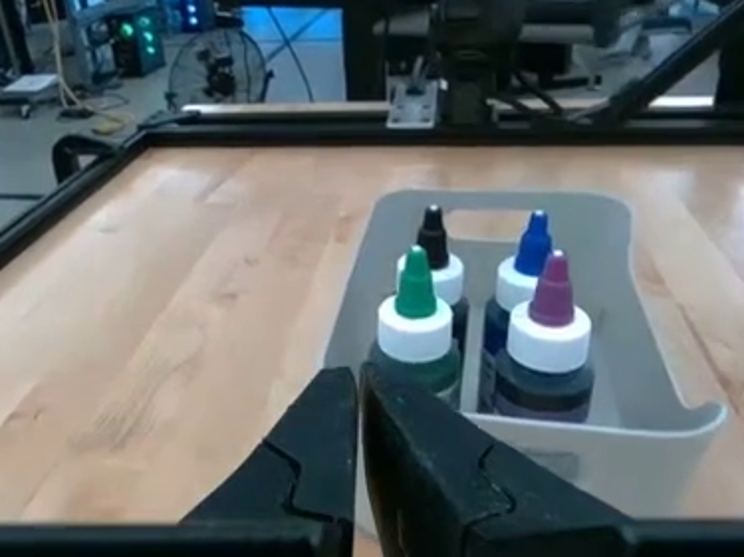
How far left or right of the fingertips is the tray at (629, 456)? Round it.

10 centimetres to the right

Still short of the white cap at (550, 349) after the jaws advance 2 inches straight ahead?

Yes

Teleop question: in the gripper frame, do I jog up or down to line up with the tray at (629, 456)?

Down

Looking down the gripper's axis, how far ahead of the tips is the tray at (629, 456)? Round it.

8 centimetres

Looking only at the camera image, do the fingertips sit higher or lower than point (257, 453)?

Higher

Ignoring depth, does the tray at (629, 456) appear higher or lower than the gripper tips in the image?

Lower

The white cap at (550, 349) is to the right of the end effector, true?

Yes

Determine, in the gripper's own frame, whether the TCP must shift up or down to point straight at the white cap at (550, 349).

Down

